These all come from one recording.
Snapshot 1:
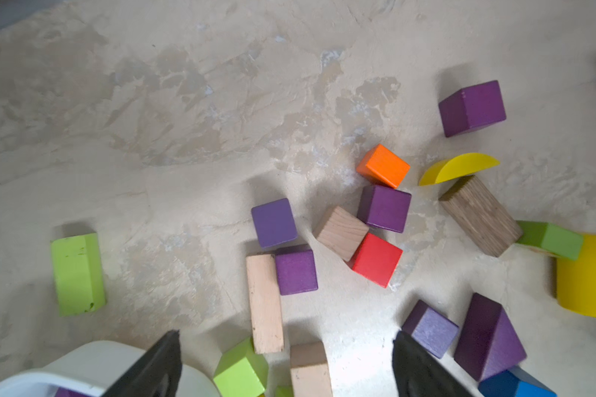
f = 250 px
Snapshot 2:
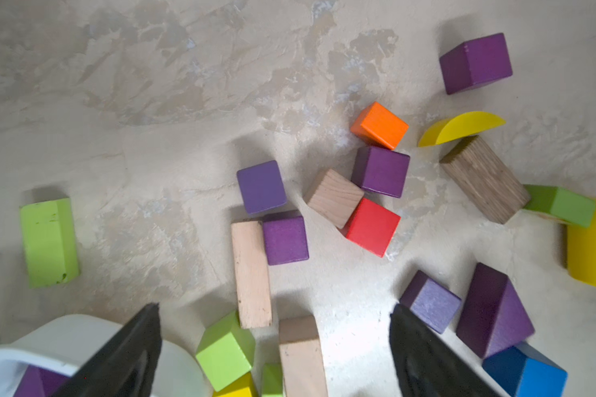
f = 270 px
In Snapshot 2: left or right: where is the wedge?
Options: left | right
right
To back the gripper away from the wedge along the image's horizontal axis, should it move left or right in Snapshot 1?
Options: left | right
left
